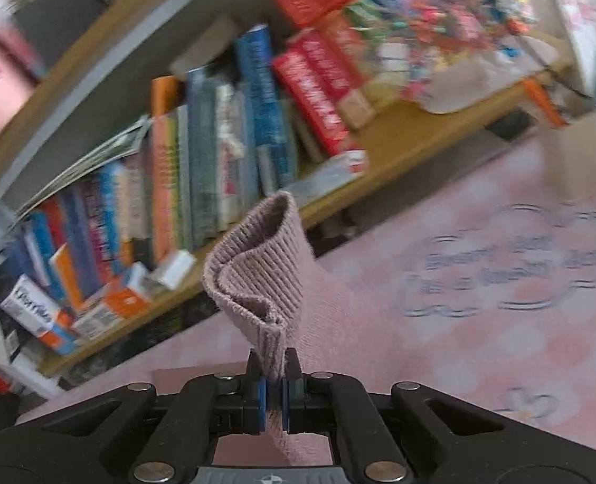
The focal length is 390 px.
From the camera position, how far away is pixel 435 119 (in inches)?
15.48

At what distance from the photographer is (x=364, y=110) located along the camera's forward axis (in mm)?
466

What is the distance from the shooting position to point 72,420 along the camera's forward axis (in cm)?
6.6

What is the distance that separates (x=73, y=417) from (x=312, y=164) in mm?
424

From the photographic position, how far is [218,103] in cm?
40.7

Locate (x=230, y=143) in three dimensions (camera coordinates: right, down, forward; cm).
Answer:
(-7.5, -11.2, 43.4)

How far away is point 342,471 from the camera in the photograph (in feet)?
0.181

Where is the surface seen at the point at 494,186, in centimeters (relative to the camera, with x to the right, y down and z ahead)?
(18.4, -5.4, 33.4)

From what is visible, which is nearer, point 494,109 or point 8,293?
point 494,109

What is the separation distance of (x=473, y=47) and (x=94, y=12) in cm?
36.5

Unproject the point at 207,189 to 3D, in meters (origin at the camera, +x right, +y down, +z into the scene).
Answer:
(-0.107, -0.064, 0.463)

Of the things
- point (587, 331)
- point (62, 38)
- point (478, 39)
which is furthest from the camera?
point (478, 39)

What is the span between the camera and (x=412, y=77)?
357 mm

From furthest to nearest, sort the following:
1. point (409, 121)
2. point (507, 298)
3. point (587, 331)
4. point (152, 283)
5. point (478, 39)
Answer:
point (152, 283)
point (409, 121)
point (478, 39)
point (507, 298)
point (587, 331)

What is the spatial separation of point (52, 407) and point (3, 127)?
1.611 feet

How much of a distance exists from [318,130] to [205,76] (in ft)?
0.459

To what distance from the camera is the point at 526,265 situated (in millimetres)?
260

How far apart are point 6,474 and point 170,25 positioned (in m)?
0.542

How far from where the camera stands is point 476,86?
371 mm

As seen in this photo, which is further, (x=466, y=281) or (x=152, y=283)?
(x=152, y=283)

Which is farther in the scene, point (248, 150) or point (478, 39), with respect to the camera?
point (248, 150)

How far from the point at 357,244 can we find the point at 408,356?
0.485 feet

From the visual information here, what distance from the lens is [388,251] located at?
0.361 m
